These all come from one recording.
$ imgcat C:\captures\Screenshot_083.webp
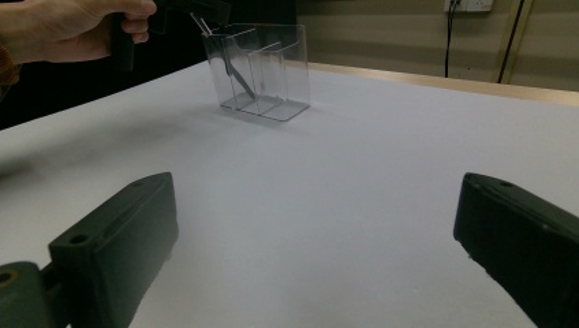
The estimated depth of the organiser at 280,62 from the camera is 328 mm.
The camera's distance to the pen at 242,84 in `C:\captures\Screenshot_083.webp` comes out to 372 mm.
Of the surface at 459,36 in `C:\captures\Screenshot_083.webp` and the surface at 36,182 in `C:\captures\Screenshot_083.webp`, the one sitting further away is the surface at 459,36 in `C:\captures\Screenshot_083.webp`.
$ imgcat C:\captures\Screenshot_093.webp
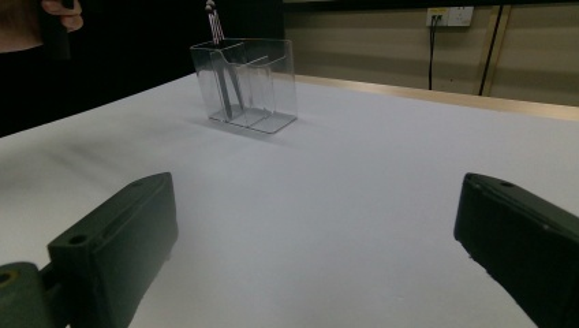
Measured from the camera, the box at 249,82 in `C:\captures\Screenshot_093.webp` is 345 mm away.
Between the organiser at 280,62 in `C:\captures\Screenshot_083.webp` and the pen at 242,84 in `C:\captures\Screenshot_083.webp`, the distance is 67 mm.
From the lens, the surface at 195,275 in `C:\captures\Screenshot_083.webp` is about 192 mm away.
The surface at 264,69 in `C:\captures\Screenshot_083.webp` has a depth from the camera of 336 mm.
